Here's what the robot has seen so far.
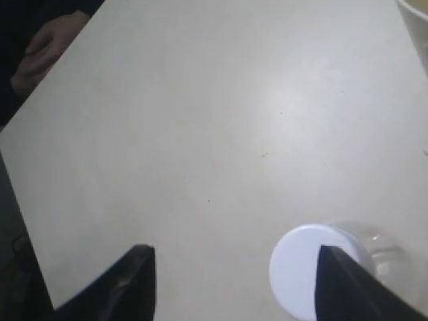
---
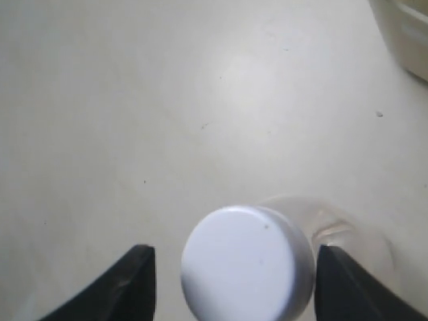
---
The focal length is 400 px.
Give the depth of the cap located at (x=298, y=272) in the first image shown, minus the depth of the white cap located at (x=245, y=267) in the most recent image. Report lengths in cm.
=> 4.5
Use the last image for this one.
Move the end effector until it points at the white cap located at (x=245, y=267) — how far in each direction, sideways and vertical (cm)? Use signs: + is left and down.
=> -0.2, -0.7
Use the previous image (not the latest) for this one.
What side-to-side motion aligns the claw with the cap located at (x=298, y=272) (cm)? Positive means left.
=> -2.4
